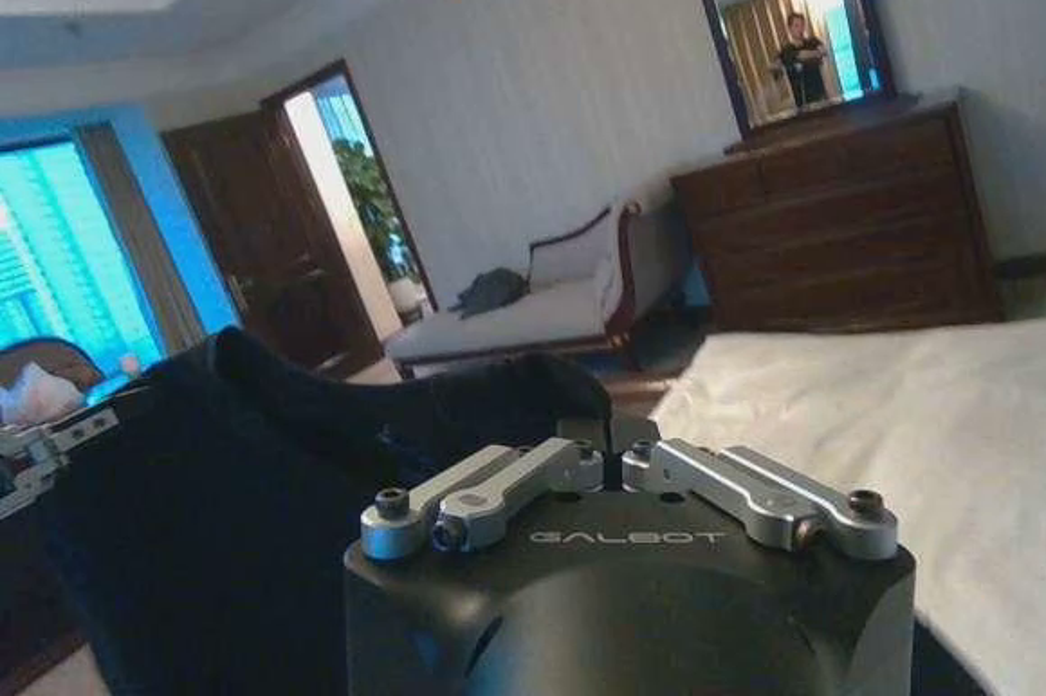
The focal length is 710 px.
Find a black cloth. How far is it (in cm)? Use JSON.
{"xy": [803, 73], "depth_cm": 309.6}
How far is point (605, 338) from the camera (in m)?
3.182
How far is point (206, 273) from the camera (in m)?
4.514
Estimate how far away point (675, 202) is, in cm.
320.8
